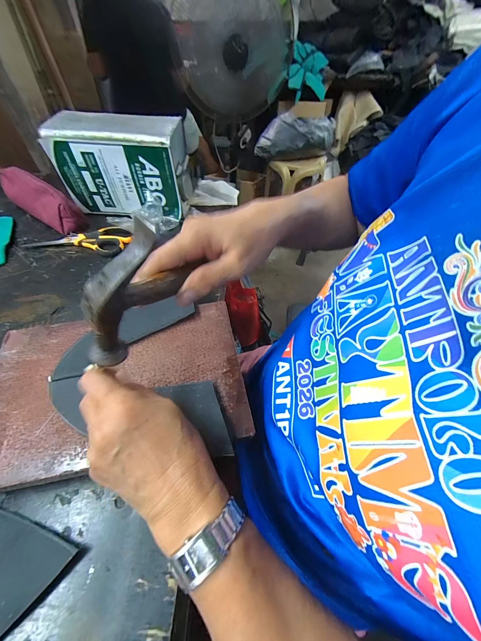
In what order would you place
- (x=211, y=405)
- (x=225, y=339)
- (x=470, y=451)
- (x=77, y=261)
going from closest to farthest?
(x=470, y=451), (x=211, y=405), (x=225, y=339), (x=77, y=261)

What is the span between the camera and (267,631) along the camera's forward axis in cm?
14.8

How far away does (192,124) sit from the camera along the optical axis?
1467mm

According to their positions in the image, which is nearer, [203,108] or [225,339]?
[225,339]

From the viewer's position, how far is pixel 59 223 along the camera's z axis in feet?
1.632

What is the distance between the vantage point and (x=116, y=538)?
0.751 ft

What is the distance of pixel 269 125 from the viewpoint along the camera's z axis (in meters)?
1.358

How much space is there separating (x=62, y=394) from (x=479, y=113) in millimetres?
400

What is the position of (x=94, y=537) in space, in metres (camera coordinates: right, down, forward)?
(-0.132, 0.196, 0.229)

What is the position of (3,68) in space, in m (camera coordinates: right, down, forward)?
(-1.406, -1.494, 1.502)

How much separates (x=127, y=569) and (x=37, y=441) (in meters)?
0.139

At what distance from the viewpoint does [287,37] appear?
56.46 inches

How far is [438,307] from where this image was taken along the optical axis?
14.5 cm

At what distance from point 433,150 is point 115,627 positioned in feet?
1.396

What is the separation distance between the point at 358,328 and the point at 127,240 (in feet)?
1.518

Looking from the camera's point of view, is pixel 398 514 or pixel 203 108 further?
pixel 203 108

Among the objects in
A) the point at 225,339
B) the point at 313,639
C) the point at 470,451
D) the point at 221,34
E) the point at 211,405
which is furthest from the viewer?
the point at 221,34

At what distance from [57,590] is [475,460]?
1.027 feet

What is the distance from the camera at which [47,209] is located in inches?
19.55

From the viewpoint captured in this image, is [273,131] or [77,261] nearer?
[77,261]

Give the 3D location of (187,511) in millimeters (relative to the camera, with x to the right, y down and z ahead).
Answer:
(-36, 129, 171)

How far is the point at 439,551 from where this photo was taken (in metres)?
0.113

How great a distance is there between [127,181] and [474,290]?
544 millimetres
